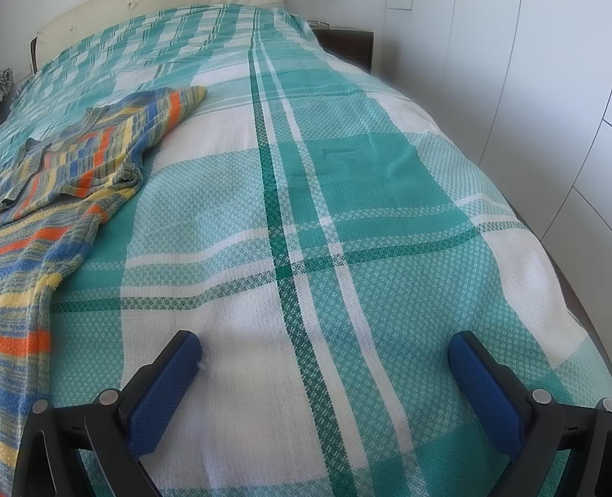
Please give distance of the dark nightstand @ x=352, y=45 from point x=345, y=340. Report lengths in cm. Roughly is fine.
approx 160 cm
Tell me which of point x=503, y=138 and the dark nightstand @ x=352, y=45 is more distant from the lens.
The dark nightstand @ x=352, y=45 is the more distant one.
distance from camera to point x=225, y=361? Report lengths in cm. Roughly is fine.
The depth is 8 cm.
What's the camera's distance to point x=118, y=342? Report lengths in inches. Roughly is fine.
I'd estimate 3 in.
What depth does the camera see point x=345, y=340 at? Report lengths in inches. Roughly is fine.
Roughly 3 in.
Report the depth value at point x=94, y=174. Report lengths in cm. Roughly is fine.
It's about 17 cm away.
